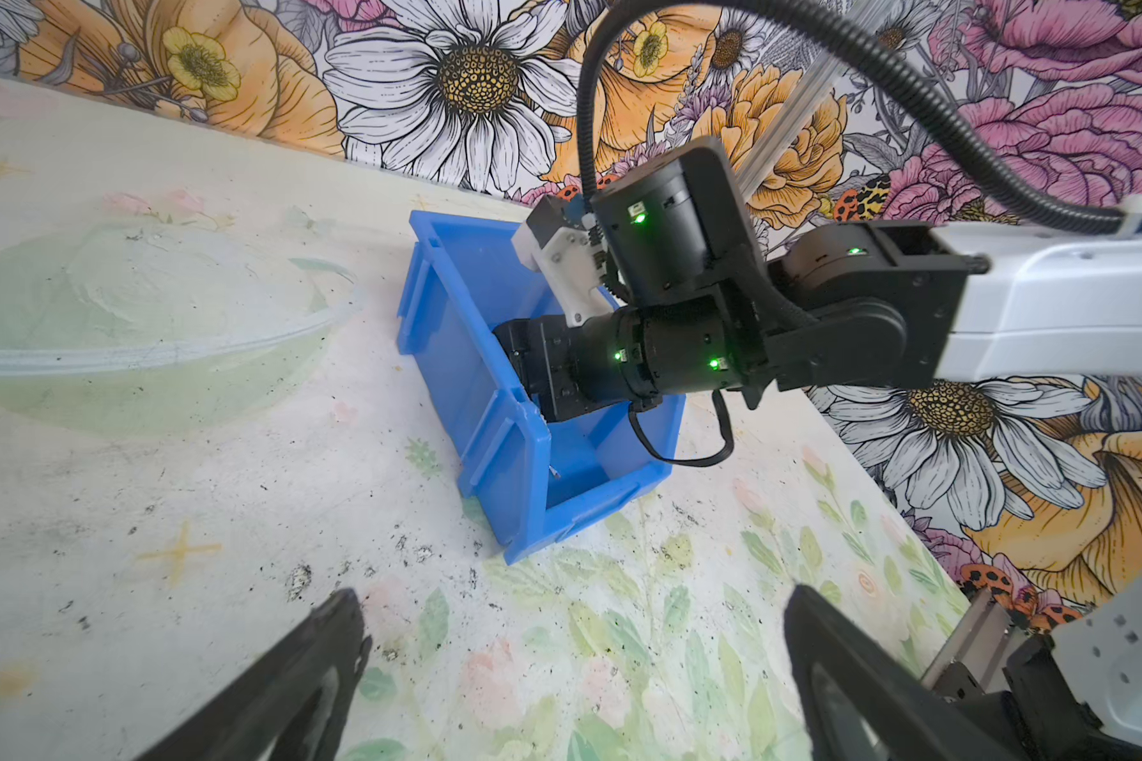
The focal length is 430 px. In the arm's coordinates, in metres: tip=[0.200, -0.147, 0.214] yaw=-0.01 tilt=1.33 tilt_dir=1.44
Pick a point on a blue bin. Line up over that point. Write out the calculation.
Blue bin: pixel (468, 372)
Going straight down, the gripper lands: below the picture
Error right in the picture ≈ -0.019 m
Error up in the picture ≈ 0.194 m
Picture right, in the arm's axes = (cos(yaw), sin(yaw)) = (cos(-0.01), sin(-0.01)) = (1.000, -0.010)
Picture up, in the arm's axes = (-sin(yaw), cos(yaw)) = (0.010, 1.000)
Move = error right * picture right + error up * picture up = -0.019 * (1.000, -0.010) + 0.194 * (0.010, 1.000) = (-0.017, 0.194) m
New position = tip + move = (0.200, -0.147) + (-0.017, 0.194) = (0.183, 0.047) m
Distance to move = sqrt((-0.017)^2 + 0.194^2) = 0.195 m
Lined up before moving (within 0.02 m)? 0.195 >= 0.02, so no
